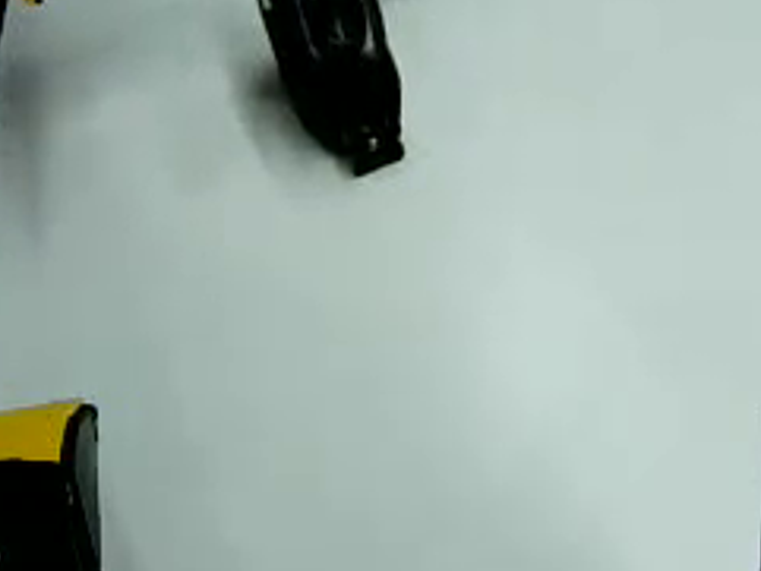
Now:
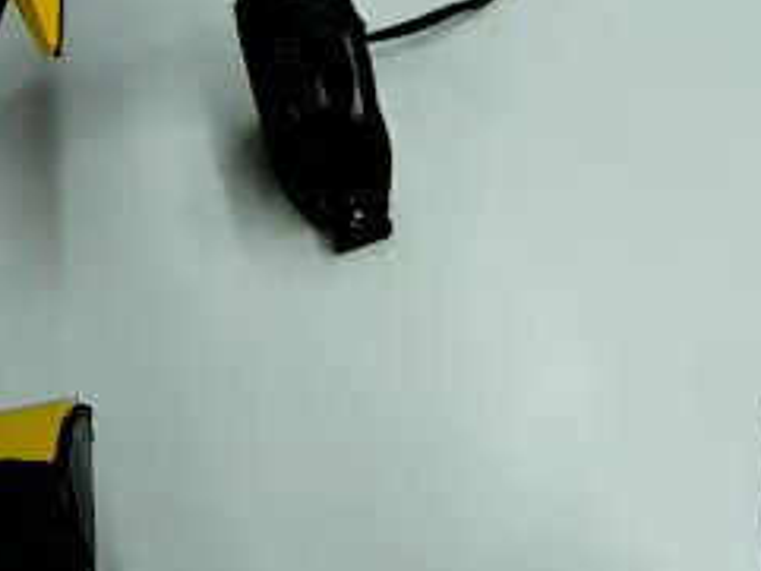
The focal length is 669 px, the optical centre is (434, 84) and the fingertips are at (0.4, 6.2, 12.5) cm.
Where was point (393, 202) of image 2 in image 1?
[404, 129]
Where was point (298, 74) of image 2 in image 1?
[317, 17]
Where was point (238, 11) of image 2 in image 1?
out of view
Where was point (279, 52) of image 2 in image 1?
out of view
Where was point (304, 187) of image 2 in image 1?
[322, 120]
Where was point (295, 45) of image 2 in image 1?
out of view
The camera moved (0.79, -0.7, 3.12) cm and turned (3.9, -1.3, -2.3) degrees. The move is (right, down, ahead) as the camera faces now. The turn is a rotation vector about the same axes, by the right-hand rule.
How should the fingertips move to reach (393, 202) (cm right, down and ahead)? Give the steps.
Same point in image 1: (404, 129)
Lens distortion: too large to triangulate
Depth ≈ 26.8 cm
Right of the camera = (x − centre x) × depth ÷ focal length = (393 − 434) × 26.8 ÷ 669 = -1.6 cm
Down from the camera = (y − centre y) × depth ÷ focal length = (202 − 84) × 26.8 ÷ 669 = 4.7 cm
From the fingertips = (right, down, depth) − fingertips = (-1.6, 4.7, 26.8) − (0.4, 6.2, 12.5) = (-2.0, -1.5, 14.3) cm
If I closed now, would that point be between the fingertips? no
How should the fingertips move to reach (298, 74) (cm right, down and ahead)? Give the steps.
Same point in image 1: (317, 17)
Lens distortion: small
Without the rotation = (317, 17) rotated by (-3.9, 1.3, 2.3) degrees = (335, 59)
Parallax in x = 335 − 298 = 37 px
Pixels from centre = 335 − 434 = -99 px
Depth = (focal length × move right − pixels from centre × move ahead) ÷ parallax = (669 × 0.79 − (-99) × 3.12) ÷ 37 = (528.51 − (-308.88)) ÷ 37 = 837.39 ÷ 37 = 22.6 cm
Right of the camera = (x − centre x) × depth ÷ focal length = (298 − 434) × 22.6 ÷ 669 = -4.6 cm
Down from the camera = (y − centre y) × depth ÷ focal length = (74 − 84) × 22.6 ÷ 669 = -0.3 cm
From the fingertips = (right, down, depth) − fingertips = (-4.6, -0.3, 22.6) − (0.4, 6.2, 12.5) = (-5.0, -6.5, 10.1) cm
If I closed now, would that point be between the fingertips? no
